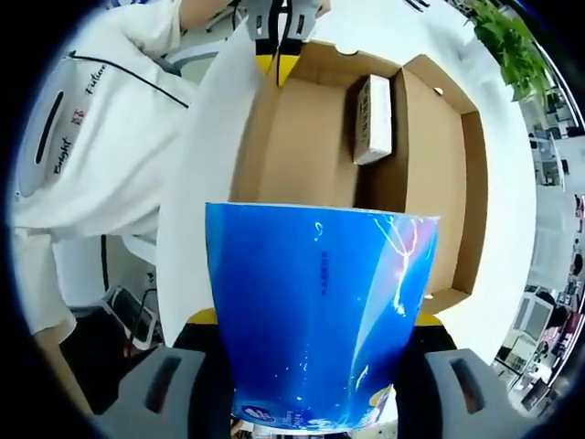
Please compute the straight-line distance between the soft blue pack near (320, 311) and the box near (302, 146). 8.9 inches
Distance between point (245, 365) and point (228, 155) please 9.6 inches
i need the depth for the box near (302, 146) 9.6 inches
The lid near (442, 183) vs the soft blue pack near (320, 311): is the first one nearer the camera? no
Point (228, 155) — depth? 9.2 inches
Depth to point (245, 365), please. 2.4 inches
